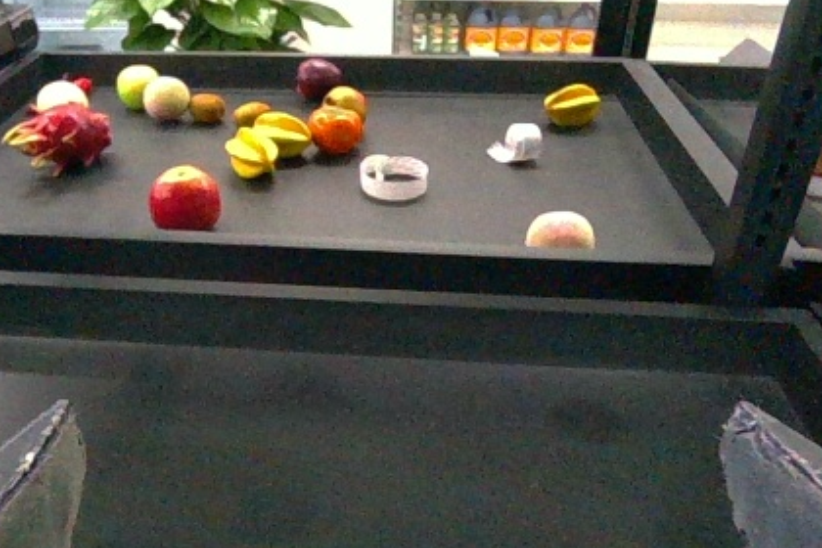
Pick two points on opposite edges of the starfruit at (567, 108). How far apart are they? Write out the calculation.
True span ≈ 8.7 cm
Opposite edges: (549, 115), (599, 98)
Span in the image = √((599 − 549)² + (115 − 98)²) = 53 px
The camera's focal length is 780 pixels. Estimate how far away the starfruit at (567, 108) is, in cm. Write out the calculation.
Depth = focal length × true span / span in the image = 780 × 8.7 / 53 = 128.0 cm
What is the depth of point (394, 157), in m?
1.183
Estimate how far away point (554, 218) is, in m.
0.955
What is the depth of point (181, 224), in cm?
100.9
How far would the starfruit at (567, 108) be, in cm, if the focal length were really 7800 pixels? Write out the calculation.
Depth = focal length × true span / span in the image = 7800 × 8.7 / 53 = 1280.4 cm
